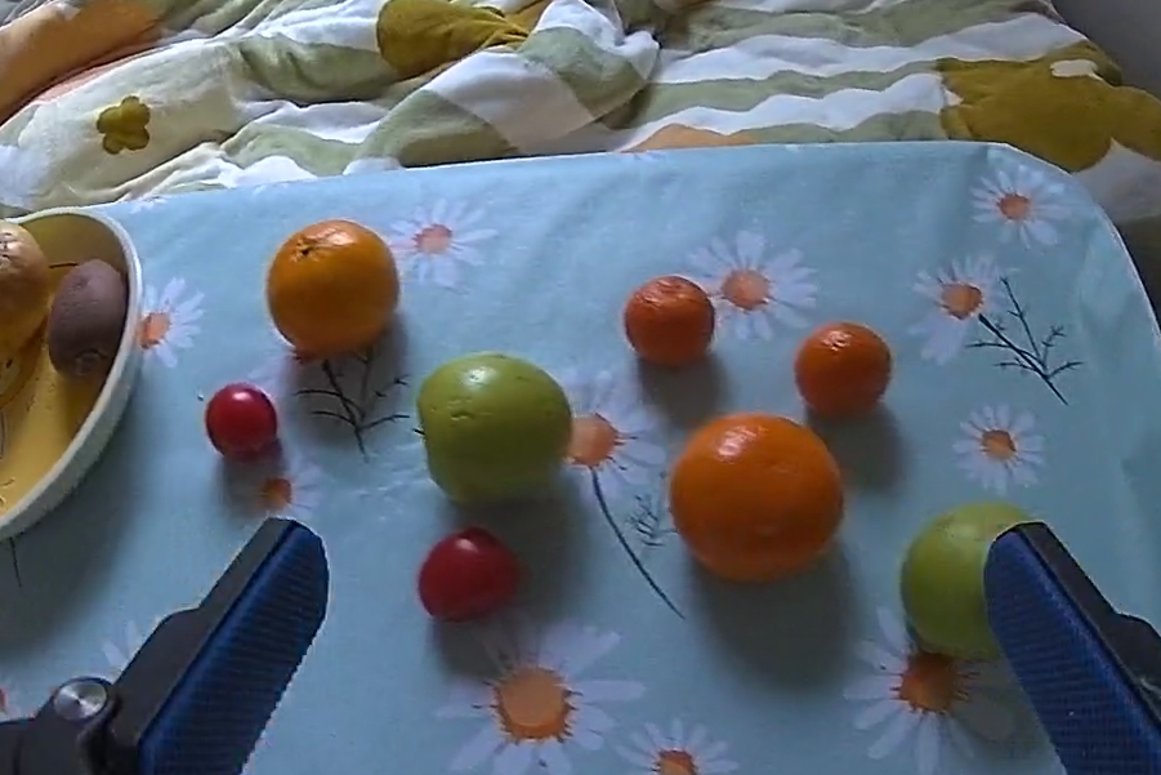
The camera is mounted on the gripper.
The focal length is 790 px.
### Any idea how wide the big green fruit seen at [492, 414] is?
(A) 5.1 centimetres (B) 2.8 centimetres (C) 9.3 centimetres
A

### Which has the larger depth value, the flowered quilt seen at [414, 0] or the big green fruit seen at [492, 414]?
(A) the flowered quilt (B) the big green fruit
A

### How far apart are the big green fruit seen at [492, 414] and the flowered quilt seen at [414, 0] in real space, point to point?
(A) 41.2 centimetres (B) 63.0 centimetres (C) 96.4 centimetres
B

